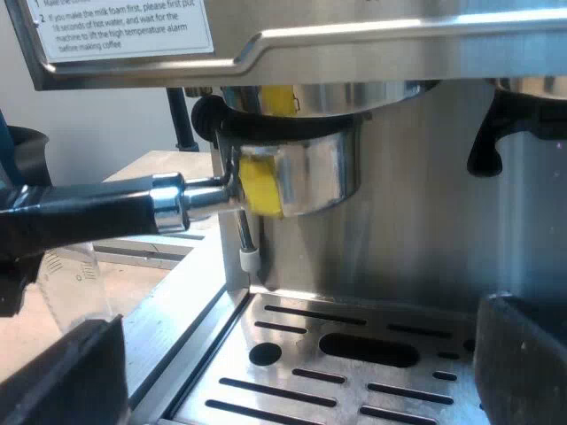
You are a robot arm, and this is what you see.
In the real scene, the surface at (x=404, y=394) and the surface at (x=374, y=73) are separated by 6.9 inches, point to point.
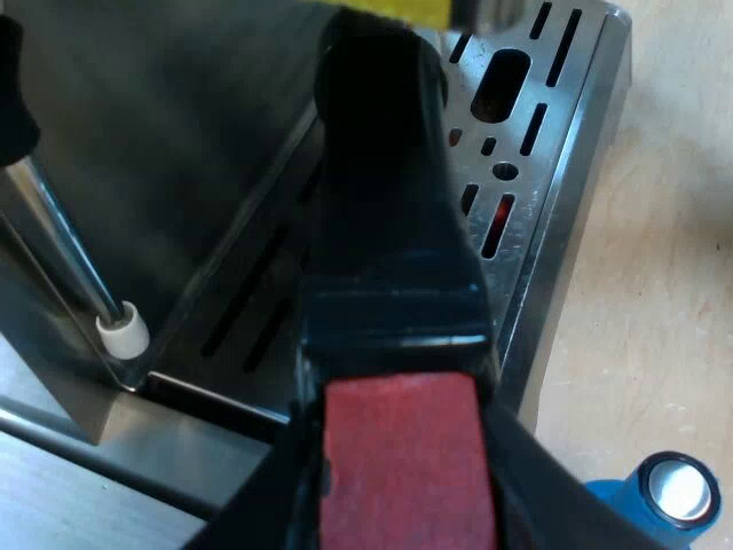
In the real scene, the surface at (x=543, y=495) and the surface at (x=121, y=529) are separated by 7.0 inches, point to point.
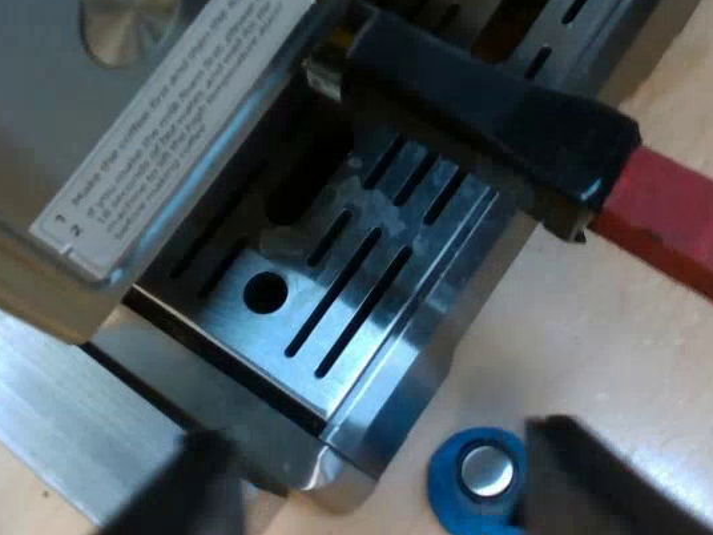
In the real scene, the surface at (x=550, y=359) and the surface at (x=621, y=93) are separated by 5.0 inches, point to point.
